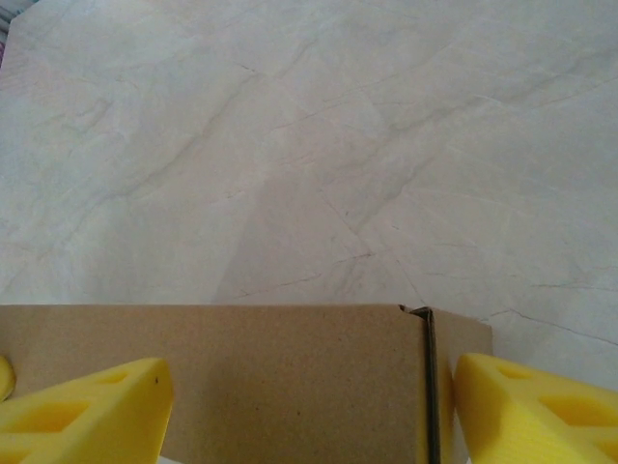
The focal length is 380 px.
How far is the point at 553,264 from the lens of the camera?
18.7 cm

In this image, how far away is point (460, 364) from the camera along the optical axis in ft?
0.290

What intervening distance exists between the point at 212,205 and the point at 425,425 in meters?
0.262

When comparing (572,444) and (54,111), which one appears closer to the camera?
(572,444)

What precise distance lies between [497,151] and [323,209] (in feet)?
0.362

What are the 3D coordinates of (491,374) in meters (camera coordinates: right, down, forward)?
(0.039, 0.029, 0.078)

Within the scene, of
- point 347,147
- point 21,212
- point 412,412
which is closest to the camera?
point 412,412

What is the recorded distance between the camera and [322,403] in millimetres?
87

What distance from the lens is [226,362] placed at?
100 mm

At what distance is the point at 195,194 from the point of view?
325 mm

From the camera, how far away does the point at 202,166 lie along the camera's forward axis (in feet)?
1.073

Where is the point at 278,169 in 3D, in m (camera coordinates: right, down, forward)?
(-0.019, -0.048, 0.285)

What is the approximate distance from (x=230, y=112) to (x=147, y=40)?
0.579ft

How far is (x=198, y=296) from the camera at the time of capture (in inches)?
11.83

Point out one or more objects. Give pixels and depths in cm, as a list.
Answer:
- box (241, 377): 9.7 cm

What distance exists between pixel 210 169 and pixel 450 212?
199mm

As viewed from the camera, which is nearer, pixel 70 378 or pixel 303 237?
pixel 70 378

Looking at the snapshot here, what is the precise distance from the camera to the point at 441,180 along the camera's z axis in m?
0.223
